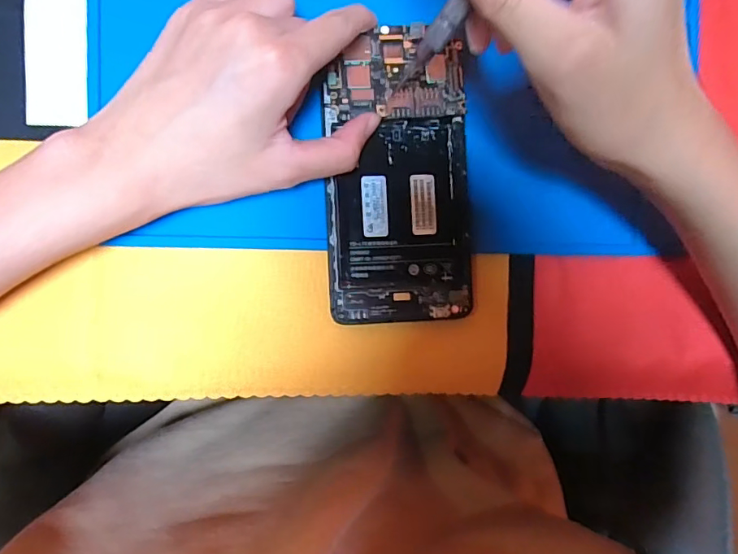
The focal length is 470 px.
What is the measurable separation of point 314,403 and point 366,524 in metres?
0.10

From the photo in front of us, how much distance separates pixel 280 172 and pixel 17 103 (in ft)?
0.43

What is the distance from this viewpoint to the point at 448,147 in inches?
9.82

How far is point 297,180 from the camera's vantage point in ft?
0.72

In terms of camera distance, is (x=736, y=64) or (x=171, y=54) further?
(x=736, y=64)

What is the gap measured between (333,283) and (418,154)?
79 mm

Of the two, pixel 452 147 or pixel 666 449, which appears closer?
pixel 452 147

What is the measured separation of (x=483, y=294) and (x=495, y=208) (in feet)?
0.15

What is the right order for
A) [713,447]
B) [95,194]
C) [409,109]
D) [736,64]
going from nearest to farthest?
[95,194] → [409,109] → [736,64] → [713,447]

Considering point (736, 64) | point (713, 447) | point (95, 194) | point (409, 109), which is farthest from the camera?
point (713, 447)

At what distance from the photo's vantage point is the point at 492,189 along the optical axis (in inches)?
10.02

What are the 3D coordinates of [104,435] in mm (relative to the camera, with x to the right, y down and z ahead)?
(-245, 146, 416)

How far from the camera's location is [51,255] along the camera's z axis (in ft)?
0.62

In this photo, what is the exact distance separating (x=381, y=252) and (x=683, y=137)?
0.430ft

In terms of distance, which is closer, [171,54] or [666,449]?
[171,54]

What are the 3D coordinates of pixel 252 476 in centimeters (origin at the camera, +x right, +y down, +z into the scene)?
(-7.5, 12.8, 29.4)

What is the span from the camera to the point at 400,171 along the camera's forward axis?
24.4cm

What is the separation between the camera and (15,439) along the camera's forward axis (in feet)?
1.16

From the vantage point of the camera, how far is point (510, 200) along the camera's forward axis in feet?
0.84

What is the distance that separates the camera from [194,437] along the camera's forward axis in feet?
1.07

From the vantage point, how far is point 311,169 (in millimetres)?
218

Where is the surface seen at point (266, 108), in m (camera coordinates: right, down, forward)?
(-0.042, -0.069, 0.193)

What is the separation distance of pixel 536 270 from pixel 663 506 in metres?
0.37
